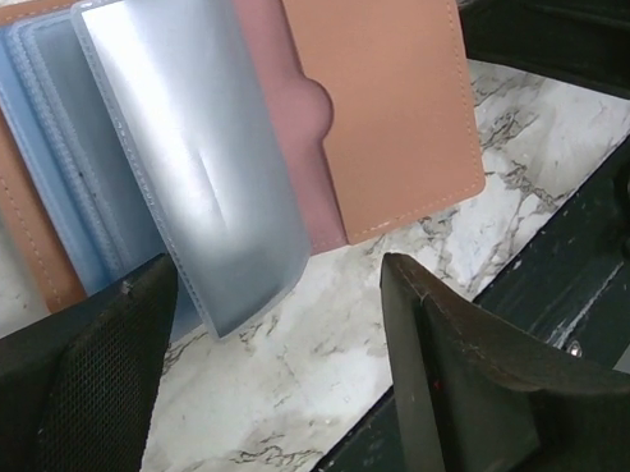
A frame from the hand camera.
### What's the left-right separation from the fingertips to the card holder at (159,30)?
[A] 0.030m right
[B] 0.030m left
[B]

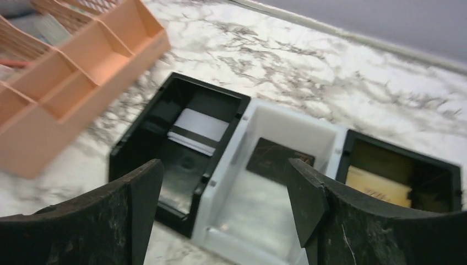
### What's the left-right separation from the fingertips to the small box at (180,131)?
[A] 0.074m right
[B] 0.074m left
[B]

